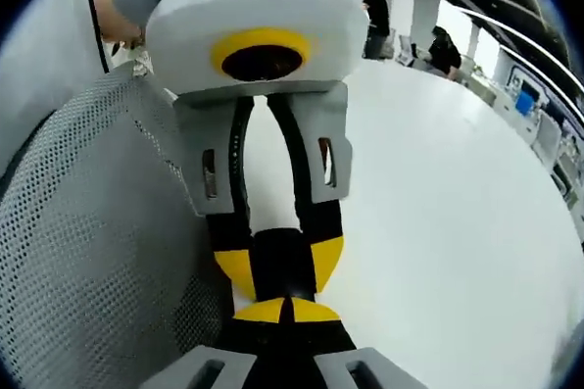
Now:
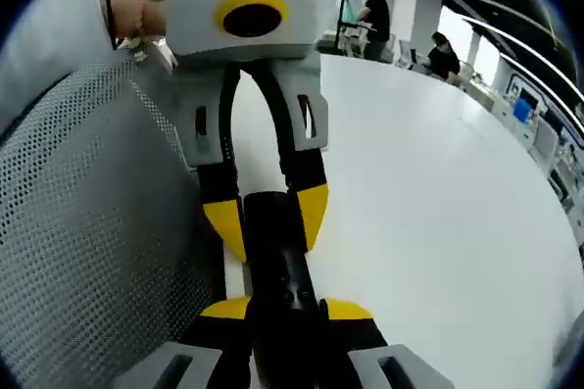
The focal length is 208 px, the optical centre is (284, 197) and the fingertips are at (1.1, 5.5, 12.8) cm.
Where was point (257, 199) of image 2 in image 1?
[268, 236]
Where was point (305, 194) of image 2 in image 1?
[318, 246]
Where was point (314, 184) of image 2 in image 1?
[329, 237]
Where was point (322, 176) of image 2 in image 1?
[339, 228]
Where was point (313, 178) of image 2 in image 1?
[328, 231]
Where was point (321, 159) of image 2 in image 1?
[339, 208]
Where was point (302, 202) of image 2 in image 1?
[315, 254]
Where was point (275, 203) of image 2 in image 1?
[288, 242]
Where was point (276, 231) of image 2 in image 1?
[286, 269]
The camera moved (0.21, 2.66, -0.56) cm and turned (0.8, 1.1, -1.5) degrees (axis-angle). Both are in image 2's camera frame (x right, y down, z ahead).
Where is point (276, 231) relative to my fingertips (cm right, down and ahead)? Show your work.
In image 1: (286, 269)
Lens distortion: small
Without the rotation = (286, 269) rotated by (-0.8, -1.1, 1.5) degrees = (280, 272)
Disparity in y = 272 - 231 = 41 px
Pixels from centre = 272 - 197 = 75 px
Depth = (focal length · move down - pixels from centre · move ahead) / disparity = (208 · 2.66 - 75 · (-0.56)) / 41 = (553.28 - (-42)) / 41 = 595.28 / 41 = 14.5 cm
Right of the camera = (x - centre x) · depth / focal length = (276 - 284) · 14.5 / 208 = -0.6 cm
Down from the camera = (y - centre y) · depth / focal length = (231 - 197) · 14.5 / 208 = 2.4 cm
Offset = (right, down, depth) - fingertips = (-0.6, 2.4, 14.5) - (1.1, 5.5, 12.8) = (-1.7, -3.1, 1.7) cm
Between the fingers? no
